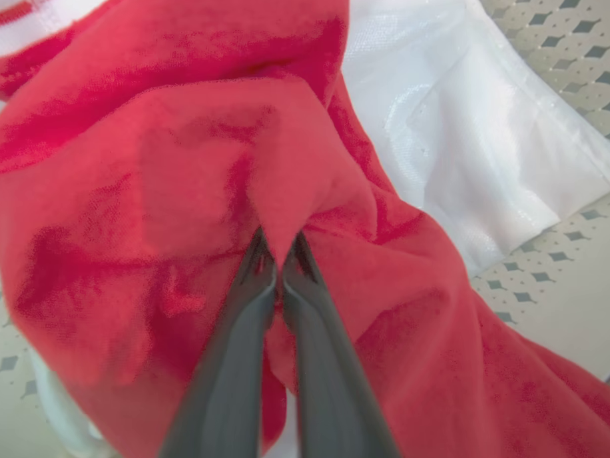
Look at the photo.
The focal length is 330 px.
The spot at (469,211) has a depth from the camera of 7.6 inches.
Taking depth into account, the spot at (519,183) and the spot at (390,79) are 3.6 inches apart.
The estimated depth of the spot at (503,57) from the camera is 7.3 inches.
